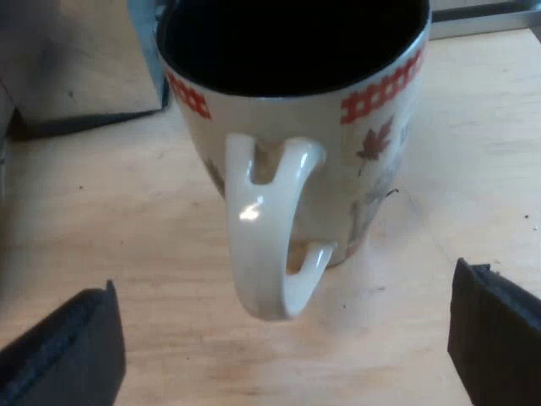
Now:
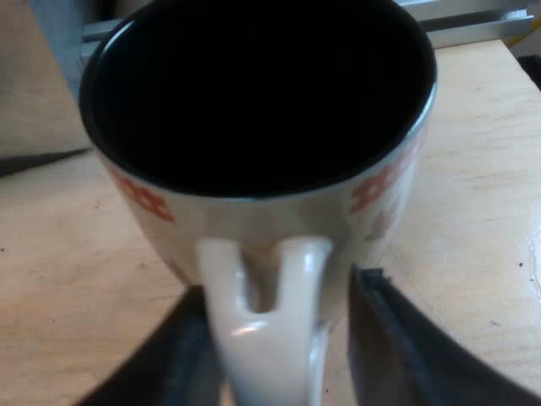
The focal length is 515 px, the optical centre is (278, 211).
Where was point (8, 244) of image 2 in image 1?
[85, 183]
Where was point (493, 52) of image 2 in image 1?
[520, 39]
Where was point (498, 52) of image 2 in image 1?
[525, 39]
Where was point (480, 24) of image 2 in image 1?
[510, 13]
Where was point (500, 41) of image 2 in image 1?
[528, 30]
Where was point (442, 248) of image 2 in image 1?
[457, 200]
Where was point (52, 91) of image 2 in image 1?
[128, 58]
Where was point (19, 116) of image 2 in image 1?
[99, 79]
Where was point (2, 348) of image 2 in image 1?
[80, 261]
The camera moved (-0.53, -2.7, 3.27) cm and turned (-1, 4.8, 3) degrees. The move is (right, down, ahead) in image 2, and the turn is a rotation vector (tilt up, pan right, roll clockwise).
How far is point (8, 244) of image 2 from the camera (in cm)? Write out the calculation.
In image 1: (85, 183)
Lens distortion: small
Corrected for the turn = (85, 183) rotated by (1, -4.8, -3) degrees = (32, 184)
Parallax in y = 184 - 244 = -60 px
Pixels from centre = 184 - 211 = -27 px
Depth = (focal length * move down - pixels from centre * move ahead) / parallax = (515 * (-2.7) - (-27) * 3.27) / (-60) = (-1390.5 - (-88.29)) / (-60) = -1302.21 / (-60) = 21.7 cm
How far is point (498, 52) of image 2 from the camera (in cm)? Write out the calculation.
In image 1: (525, 39)
Lens distortion: small
Corrected for the turn = (525, 39) rotated by (1, -4.8, -3) degrees = (466, 24)
Parallax in x = 466 - 498 = -32 px
Pixels from centre = 466 - 278 = 188 px
Depth = (focal length * move right - pixels from centre * move ahead) / parallax = (515 * (-0.53) - 188 * 3.27) / (-32) = (-272.95 - 614.76) / (-32) = -887.71 / (-32) = 27.7 cm
